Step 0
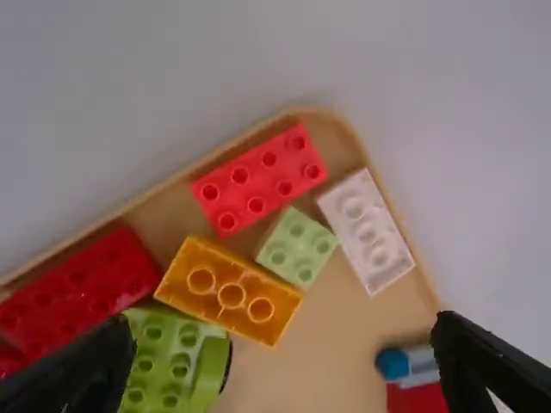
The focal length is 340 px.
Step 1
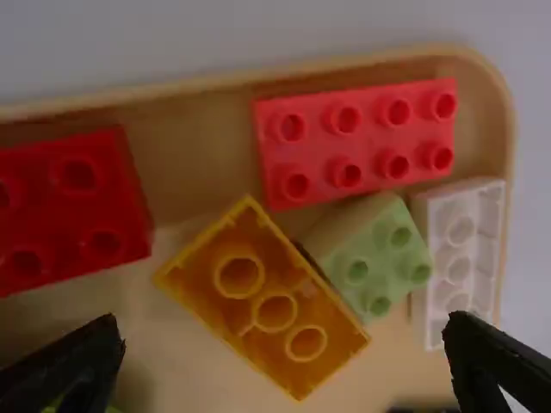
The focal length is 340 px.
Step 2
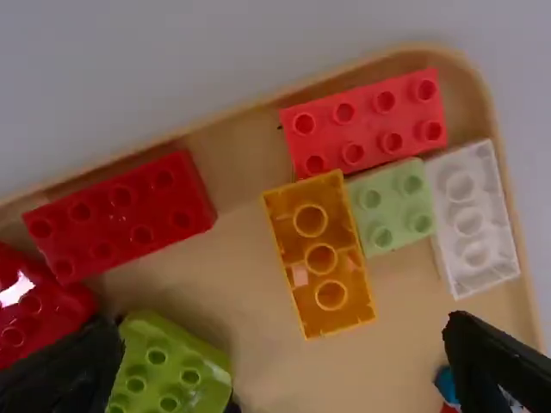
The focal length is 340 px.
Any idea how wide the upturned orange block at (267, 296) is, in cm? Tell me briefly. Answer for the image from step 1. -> Something like 3.2 cm.
